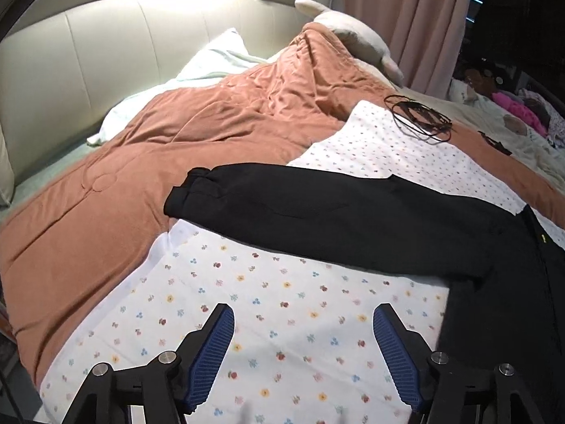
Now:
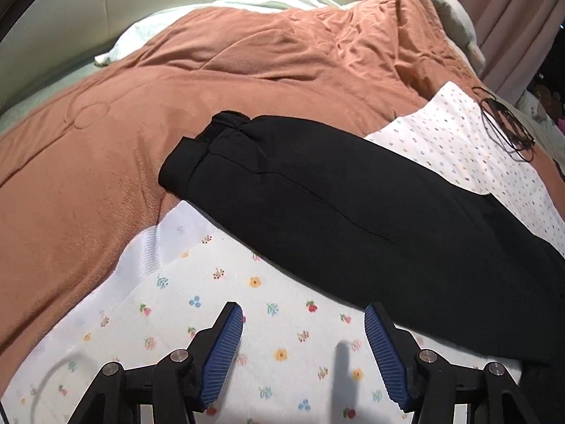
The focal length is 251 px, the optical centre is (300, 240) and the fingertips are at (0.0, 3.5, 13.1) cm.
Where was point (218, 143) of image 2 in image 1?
[194, 186]
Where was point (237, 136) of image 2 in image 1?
[204, 181]
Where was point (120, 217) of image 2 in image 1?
[146, 233]
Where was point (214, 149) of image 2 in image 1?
[192, 190]
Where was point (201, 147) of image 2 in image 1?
[184, 190]
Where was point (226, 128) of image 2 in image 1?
[197, 177]
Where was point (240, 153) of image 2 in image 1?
[207, 189]
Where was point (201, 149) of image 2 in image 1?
[185, 191]
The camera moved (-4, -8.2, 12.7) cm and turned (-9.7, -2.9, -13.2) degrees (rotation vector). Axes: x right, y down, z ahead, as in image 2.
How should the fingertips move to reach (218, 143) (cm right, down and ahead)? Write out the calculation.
Same point in image 1: (194, 186)
Lens distortion: too large to triangulate
Depth by eye ≈ 18.8 cm
Right of the camera ≈ -6.8 cm
Down from the camera ≈ -8.0 cm
Offset = (right, down, depth) − fingertips = (-6.8, -8.0, 18.8) − (0.0, 3.5, 13.1) = (-6.8, -11.5, 5.7) cm
Between the fingers? no
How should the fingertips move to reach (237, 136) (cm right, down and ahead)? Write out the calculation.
Same point in image 1: (204, 181)
Lens distortion: too large to triangulate
Depth by eye ≈ 19.6 cm
Right of the camera ≈ -5.4 cm
Down from the camera ≈ -8.8 cm
Offset = (right, down, depth) − fingertips = (-5.4, -8.8, 19.6) − (0.0, 3.5, 13.1) = (-5.4, -12.3, 6.5) cm
Between the fingers? no
